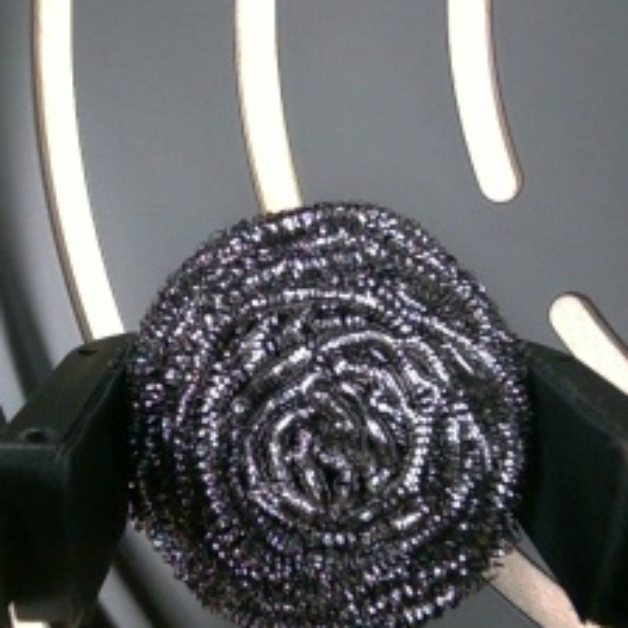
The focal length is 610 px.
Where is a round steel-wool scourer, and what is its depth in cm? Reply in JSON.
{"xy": [332, 396], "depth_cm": 6.7}
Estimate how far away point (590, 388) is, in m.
0.08
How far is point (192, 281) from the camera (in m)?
0.07
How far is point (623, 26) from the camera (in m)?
0.11
